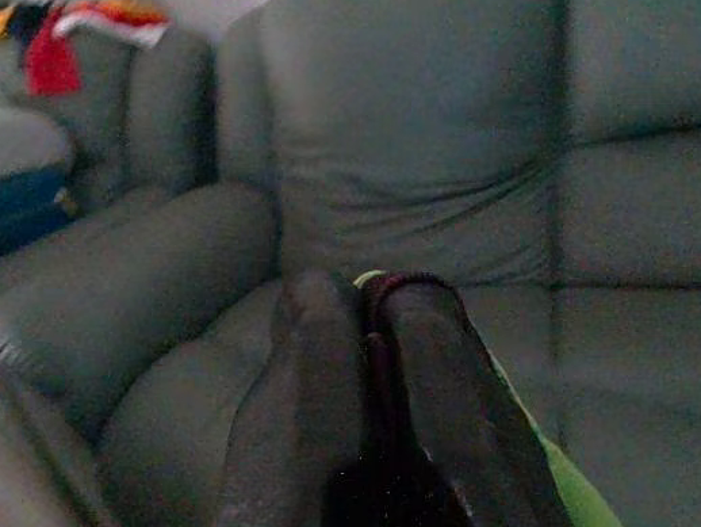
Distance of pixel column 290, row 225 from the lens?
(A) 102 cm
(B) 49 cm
A
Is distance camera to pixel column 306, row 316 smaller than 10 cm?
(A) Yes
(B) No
A
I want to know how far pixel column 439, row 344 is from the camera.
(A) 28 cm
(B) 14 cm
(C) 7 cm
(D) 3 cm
C
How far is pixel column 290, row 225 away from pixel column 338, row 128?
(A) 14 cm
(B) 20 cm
B
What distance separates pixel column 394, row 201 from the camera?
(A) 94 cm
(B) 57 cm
A
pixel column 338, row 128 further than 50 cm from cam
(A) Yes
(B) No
A
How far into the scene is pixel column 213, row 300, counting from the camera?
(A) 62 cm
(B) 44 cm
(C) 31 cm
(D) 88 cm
D
